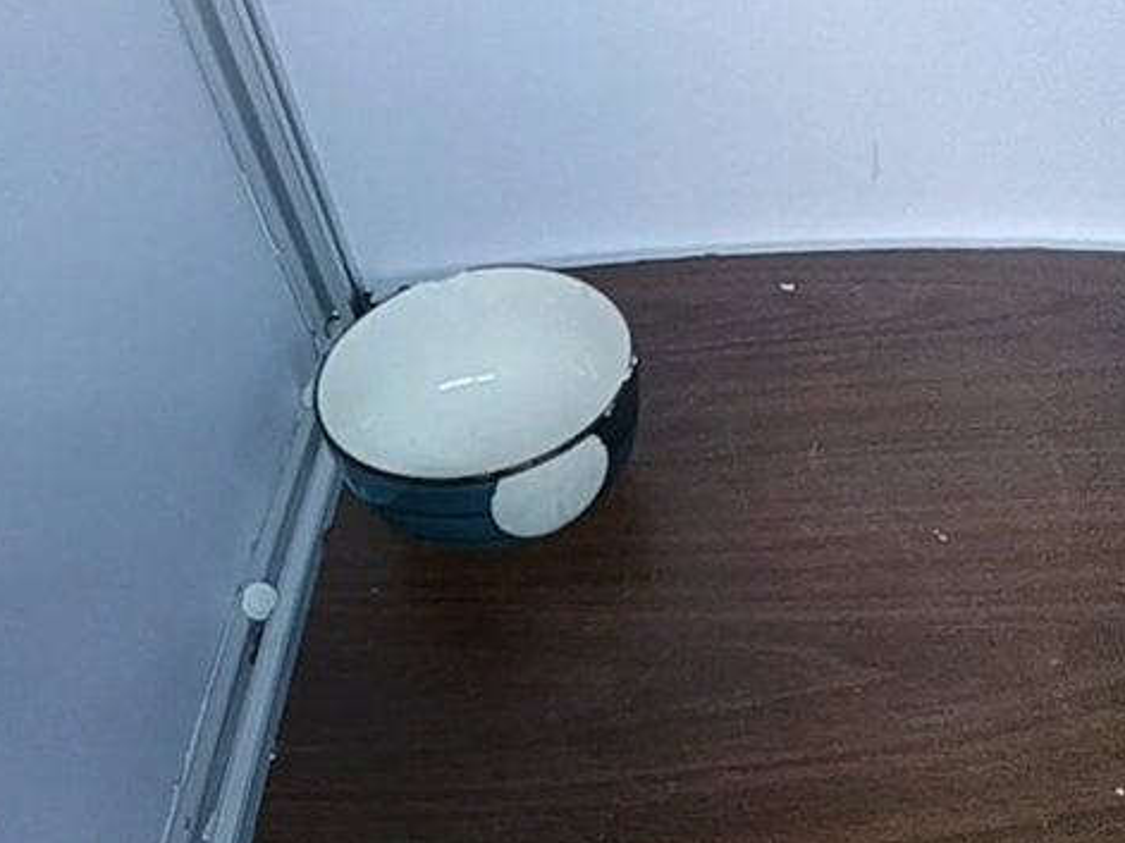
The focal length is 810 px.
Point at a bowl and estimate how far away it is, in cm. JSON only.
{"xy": [478, 400], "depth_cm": 31.4}
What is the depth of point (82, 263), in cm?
26.6
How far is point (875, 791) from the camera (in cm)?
20.7
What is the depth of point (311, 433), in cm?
40.3
